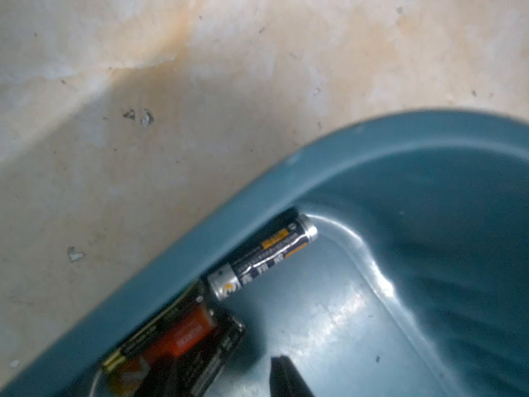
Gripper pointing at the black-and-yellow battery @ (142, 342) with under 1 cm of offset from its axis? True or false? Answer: False
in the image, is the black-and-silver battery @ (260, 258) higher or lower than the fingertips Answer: Higher
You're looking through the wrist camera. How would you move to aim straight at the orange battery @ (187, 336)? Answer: Left: 1.6 cm, up: 0.7 cm
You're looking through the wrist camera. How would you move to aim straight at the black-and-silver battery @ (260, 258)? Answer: Right: 1.1 cm, up: 3.1 cm
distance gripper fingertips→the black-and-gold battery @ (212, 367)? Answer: 0.9 cm
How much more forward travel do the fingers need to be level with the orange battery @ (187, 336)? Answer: 0.7 cm
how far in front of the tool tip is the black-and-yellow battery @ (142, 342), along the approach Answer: 0.6 cm
